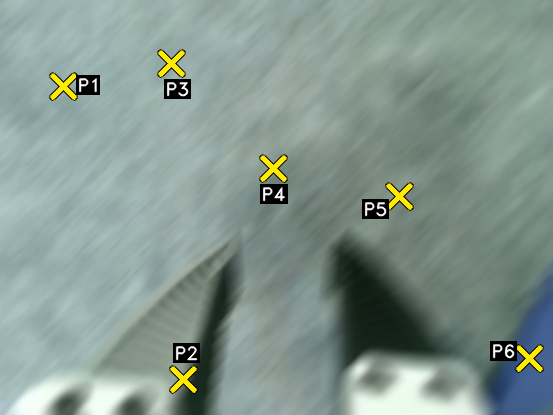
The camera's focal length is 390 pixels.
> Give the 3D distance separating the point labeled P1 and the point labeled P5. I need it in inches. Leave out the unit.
4
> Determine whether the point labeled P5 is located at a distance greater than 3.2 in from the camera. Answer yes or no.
Yes.
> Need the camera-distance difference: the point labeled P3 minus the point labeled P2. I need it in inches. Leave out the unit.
2
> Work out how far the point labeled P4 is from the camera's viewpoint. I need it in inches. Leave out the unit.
5
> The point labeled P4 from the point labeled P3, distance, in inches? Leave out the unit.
2
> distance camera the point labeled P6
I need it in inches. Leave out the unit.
5
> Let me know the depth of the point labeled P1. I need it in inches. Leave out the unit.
5
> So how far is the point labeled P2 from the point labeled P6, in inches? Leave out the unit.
5
